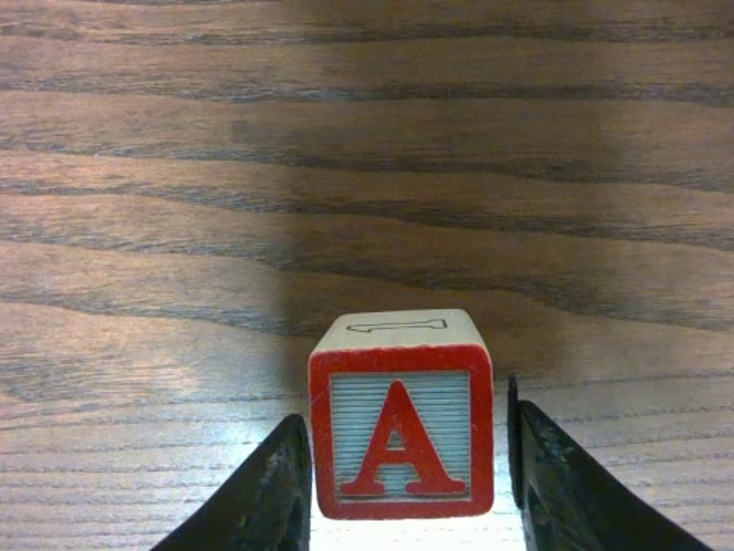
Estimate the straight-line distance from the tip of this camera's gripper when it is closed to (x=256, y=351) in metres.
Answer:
0.04

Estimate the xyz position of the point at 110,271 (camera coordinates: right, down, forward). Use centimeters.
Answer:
(-5.7, -0.1, 11.4)

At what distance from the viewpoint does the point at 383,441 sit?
8.1cm

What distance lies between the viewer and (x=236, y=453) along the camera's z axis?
0.381 ft

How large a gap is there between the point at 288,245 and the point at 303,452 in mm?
43

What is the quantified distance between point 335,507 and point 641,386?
71mm

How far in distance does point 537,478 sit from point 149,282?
3.51 inches

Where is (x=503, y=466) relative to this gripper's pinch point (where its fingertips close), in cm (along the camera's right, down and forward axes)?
(2.6, 0.9, 1.7)

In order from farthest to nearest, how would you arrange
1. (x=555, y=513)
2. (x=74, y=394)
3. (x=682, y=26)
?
(x=74, y=394)
(x=682, y=26)
(x=555, y=513)

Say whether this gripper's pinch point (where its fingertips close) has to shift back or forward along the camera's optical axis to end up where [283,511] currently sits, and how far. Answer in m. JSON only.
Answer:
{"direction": "back", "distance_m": 0.017}

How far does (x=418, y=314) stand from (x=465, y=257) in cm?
1.6

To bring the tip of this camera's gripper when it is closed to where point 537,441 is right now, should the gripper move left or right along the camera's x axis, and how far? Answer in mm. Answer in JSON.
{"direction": "right", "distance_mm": 22}

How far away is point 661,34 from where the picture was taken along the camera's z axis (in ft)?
0.32

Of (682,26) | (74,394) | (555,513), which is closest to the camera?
(555,513)

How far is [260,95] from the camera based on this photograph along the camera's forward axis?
107 mm

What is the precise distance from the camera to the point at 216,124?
10.8 centimetres

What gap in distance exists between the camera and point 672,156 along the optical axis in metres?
0.10

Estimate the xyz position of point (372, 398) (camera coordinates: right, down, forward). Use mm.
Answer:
(1, 20, 80)

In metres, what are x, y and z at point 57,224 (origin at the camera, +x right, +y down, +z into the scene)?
(-0.069, -0.011, 0.114)

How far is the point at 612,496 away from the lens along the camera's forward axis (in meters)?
0.06

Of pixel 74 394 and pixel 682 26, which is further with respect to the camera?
pixel 74 394

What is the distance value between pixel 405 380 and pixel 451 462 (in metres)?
0.02

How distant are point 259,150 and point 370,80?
2.8 cm

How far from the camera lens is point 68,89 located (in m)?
0.11

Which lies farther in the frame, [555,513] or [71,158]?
[71,158]

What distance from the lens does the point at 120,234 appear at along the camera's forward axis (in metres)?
0.11
